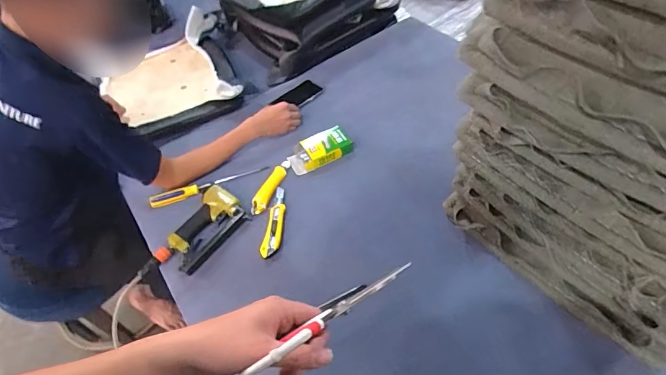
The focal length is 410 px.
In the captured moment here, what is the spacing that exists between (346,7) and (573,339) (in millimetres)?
1099

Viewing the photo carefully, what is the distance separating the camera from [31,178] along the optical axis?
89.6 centimetres

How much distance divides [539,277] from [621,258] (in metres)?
0.189

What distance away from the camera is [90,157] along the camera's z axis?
869mm

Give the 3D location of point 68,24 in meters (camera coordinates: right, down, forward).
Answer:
(-0.688, -0.424, 1.061)

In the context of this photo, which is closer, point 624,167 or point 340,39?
point 624,167

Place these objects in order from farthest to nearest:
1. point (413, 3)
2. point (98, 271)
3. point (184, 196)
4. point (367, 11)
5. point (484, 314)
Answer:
point (413, 3) > point (367, 11) > point (98, 271) > point (184, 196) > point (484, 314)

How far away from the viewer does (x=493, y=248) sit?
32.69 inches

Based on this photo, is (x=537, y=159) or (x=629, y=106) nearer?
(x=629, y=106)

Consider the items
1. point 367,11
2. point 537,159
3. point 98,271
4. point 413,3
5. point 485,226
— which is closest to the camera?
point 537,159

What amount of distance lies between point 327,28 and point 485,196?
785 mm

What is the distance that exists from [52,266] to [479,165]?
112.0 cm

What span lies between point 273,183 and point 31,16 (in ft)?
2.461

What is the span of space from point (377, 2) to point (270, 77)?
1.374 ft

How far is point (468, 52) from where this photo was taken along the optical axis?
536 millimetres

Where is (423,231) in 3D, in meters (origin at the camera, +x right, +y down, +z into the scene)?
(0.188, 0.092, 0.857)

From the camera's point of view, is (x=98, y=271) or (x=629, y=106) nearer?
(x=629, y=106)

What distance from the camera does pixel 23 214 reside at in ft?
3.175

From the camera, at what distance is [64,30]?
3.552 feet

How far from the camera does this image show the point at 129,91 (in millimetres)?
1325

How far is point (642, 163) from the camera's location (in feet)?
1.487

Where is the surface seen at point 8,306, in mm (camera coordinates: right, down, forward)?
(-920, 338, 1148)

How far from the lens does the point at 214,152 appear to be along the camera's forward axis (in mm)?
1085
